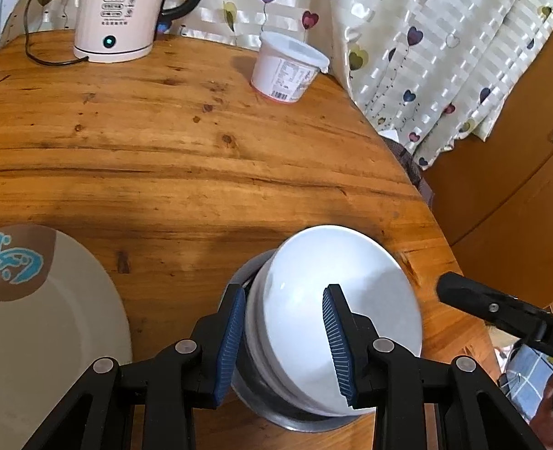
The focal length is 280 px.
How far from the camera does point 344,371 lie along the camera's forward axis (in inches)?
3.13

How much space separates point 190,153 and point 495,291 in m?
0.286

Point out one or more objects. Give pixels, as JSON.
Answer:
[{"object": "plate", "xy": [28, 340]}]

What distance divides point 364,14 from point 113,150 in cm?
54.9

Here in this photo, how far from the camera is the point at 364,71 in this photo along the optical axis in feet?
2.118

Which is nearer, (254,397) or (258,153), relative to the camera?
(254,397)

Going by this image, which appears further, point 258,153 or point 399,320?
point 258,153

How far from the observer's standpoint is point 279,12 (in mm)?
501

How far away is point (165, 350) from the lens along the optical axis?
0.251ft

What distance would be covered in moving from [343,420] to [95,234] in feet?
0.715

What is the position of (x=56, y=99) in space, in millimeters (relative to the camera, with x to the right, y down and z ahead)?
(-270, -151, 238)

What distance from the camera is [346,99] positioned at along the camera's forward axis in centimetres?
56.8

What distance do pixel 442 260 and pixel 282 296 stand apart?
31.9 cm

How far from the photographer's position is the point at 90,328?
0.410 ft

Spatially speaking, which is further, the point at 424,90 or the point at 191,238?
the point at 424,90

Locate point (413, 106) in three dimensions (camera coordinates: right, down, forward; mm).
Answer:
(480, -415, 840)

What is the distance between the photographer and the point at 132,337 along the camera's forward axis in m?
0.158

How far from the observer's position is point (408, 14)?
474 millimetres
